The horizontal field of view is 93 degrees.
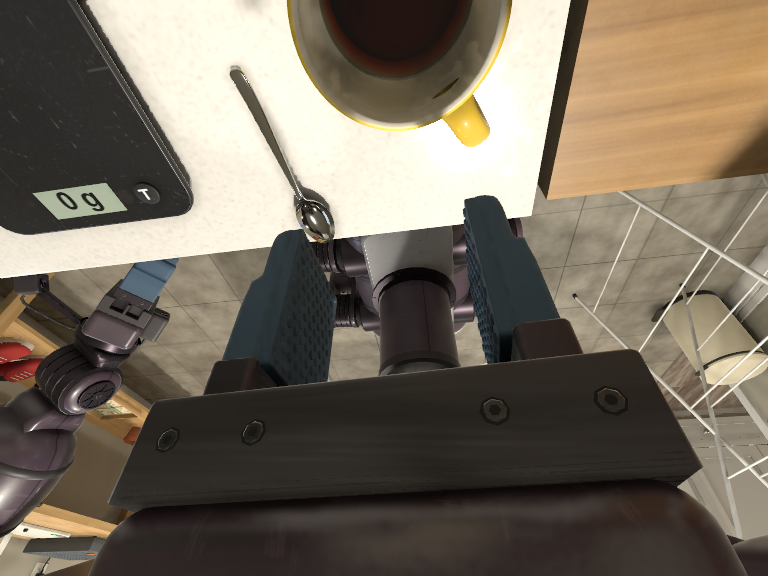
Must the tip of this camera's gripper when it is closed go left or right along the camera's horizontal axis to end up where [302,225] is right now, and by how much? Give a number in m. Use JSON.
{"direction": "left", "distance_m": 0.071}

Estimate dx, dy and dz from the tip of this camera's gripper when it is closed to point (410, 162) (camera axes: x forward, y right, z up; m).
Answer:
(0.142, 0.017, 0.082)

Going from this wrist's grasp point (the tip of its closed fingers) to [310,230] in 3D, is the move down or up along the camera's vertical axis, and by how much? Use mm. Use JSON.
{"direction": "up", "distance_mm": 37}

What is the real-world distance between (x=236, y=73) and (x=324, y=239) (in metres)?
0.135

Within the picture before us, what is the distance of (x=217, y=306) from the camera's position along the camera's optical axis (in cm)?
181.2

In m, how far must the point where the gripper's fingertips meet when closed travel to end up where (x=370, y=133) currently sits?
0.160

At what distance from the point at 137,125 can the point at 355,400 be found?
0.259 metres

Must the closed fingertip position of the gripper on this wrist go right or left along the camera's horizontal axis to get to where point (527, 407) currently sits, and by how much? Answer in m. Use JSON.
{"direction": "right", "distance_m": 0.020}

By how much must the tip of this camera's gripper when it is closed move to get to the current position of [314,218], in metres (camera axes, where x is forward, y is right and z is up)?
(0.176, -0.062, 0.047)

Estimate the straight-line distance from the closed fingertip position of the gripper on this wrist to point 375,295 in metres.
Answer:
0.710

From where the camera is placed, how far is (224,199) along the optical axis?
0.971ft

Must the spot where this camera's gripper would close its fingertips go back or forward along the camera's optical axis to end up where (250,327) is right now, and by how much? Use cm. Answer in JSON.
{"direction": "back", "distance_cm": 3.7}

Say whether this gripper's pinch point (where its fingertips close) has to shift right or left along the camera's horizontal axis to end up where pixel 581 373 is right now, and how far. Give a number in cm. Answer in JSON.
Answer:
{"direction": "right", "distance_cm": 3.0}

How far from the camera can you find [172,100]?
0.240 m

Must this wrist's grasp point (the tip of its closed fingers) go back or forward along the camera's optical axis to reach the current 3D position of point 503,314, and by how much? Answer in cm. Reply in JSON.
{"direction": "back", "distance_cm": 5.0}

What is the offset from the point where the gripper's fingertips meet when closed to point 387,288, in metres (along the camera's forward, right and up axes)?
(0.673, 0.005, -0.013)

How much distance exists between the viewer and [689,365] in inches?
88.11

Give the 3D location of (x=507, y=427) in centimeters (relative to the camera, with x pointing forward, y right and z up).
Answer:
(5.8, 2.0, -2.2)

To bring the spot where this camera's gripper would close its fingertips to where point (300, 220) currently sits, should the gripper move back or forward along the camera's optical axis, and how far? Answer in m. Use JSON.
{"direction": "forward", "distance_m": 0.171}
